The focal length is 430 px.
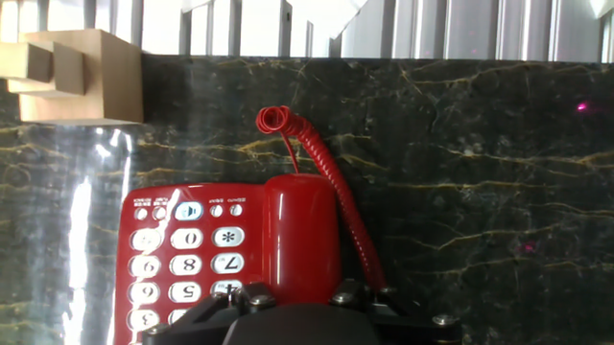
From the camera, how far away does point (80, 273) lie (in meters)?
0.356

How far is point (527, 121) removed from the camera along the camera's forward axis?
32.8 centimetres

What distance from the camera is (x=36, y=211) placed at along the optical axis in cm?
35.7

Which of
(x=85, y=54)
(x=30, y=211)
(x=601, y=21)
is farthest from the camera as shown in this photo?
(x=30, y=211)

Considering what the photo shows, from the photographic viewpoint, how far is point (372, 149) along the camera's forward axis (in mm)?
337

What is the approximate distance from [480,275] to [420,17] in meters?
0.203

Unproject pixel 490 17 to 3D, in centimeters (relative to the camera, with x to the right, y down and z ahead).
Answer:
(13.7, -11.4, 32.9)

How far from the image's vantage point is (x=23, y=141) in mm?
357

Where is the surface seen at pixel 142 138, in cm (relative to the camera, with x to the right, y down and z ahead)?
(-13.5, -2.4, 35.0)

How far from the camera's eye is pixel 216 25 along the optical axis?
0.343 metres

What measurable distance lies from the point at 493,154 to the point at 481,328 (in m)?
0.134

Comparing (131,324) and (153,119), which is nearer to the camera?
(131,324)

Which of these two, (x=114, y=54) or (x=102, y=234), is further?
(x=102, y=234)

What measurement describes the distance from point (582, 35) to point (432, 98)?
0.119 metres

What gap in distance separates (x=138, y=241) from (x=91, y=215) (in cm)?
6.6

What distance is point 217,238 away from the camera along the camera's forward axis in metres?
0.313

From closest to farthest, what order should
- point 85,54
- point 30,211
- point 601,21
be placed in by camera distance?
point 85,54 → point 601,21 → point 30,211

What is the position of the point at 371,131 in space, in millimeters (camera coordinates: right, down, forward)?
(48, -28, 337)

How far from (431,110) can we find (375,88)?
0.150ft

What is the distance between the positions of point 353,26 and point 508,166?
0.524 ft

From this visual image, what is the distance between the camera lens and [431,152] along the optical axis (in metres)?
0.334

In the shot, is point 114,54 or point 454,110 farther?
point 454,110

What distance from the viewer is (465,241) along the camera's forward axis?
1.095 ft
